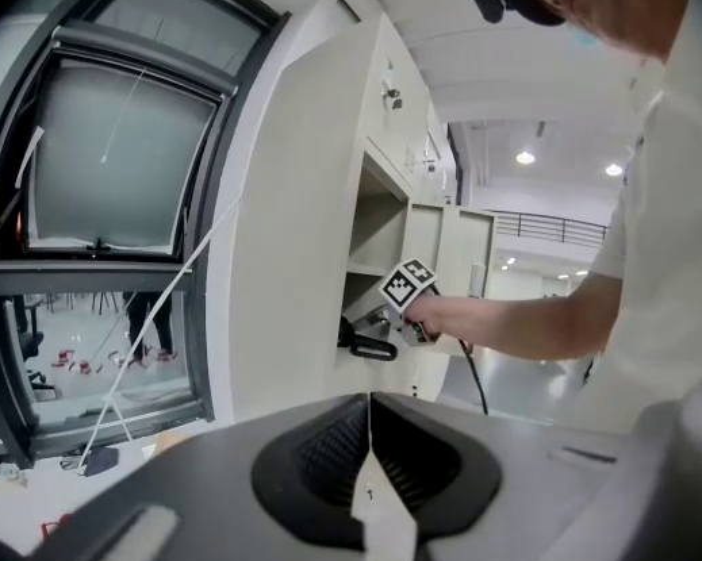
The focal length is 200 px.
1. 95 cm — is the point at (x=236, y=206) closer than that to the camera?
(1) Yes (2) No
(1)
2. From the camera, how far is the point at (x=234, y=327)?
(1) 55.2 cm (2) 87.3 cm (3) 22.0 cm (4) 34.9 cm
(1)
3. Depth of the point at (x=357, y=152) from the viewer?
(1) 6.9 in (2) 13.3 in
(2)
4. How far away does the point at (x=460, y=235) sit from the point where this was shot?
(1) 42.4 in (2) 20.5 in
(2)
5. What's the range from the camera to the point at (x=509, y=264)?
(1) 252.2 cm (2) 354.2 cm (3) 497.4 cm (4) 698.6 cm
(3)
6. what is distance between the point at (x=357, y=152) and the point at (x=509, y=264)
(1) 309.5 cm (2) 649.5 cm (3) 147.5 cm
(2)
